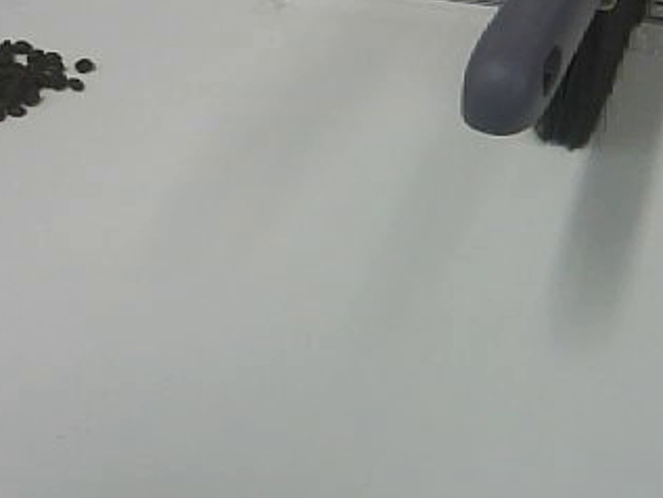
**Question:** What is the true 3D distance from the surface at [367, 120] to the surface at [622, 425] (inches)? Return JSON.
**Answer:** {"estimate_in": 8.2}

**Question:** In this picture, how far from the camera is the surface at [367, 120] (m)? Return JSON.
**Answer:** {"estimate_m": 0.524}

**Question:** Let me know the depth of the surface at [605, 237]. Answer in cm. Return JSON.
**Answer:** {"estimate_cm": 45.7}

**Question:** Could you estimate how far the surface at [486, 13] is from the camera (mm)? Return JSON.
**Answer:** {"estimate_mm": 578}

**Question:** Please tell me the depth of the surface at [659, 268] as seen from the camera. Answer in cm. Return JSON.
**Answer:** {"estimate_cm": 44.1}

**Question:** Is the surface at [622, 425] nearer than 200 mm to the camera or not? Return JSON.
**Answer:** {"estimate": false}

